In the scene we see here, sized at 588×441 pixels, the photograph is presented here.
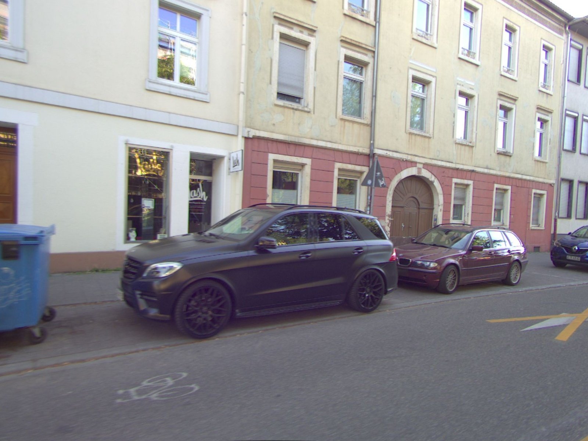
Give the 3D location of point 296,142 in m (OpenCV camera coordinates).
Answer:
(0.05, -2.26, 10.96)

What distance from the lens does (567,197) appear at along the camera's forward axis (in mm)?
20707

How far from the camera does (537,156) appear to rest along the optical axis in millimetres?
19281

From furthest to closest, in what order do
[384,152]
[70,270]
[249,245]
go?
[384,152]
[70,270]
[249,245]

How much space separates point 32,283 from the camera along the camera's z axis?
390 cm

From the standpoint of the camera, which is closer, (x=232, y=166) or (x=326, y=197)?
(x=232, y=166)

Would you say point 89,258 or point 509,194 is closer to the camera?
point 89,258

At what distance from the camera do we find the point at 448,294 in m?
7.76

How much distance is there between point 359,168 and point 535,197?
1229cm

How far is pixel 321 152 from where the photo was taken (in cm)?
1150

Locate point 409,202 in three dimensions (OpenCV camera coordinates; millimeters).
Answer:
(4366, -651, 14041)

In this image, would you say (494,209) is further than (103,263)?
Yes

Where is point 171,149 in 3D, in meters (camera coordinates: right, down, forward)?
(-3.04, -1.70, 8.82)

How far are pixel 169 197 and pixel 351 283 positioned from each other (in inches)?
203

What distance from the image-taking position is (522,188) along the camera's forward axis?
59.9 ft

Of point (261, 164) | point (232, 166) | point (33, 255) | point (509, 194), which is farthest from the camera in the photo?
point (509, 194)

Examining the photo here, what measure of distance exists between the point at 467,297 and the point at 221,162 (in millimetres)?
6685

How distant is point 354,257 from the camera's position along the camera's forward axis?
603cm

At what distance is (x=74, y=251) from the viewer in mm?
7577

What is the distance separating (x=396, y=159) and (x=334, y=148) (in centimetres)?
269

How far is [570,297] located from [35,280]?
32.4 ft

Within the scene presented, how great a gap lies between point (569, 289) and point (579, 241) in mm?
4791

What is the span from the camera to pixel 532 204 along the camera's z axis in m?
19.2
